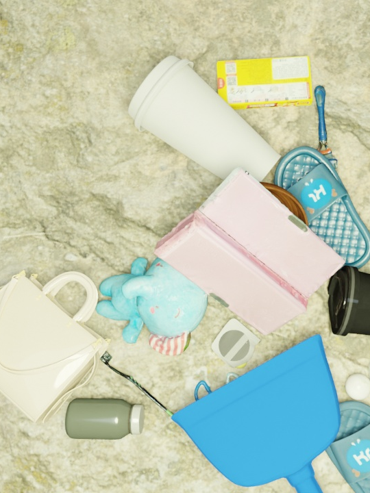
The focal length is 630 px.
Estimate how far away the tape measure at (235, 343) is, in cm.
97.8
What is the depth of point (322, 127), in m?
1.006
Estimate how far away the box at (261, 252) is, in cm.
89.7
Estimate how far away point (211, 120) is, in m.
0.899
